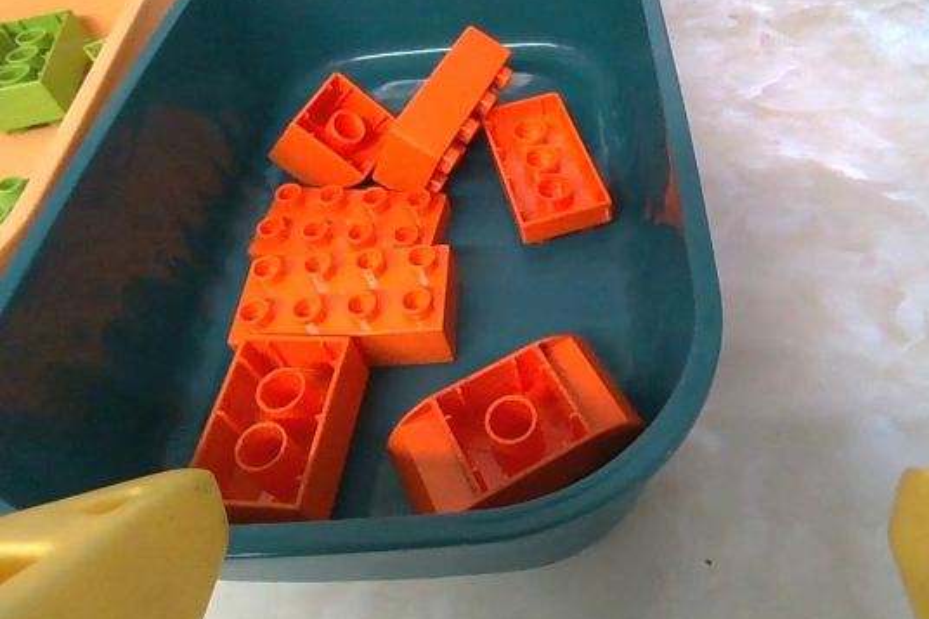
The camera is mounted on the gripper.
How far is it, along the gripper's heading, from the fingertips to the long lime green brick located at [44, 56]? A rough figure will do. Looking down the gripper's axis, the fingertips are behind the long lime green brick located at [44, 56] by 9 inches.
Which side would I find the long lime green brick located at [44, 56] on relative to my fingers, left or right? In the photo, the long lime green brick located at [44, 56] is found to the left of the gripper.
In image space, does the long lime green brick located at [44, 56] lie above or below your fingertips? In the picture, the long lime green brick located at [44, 56] is above the fingertips.
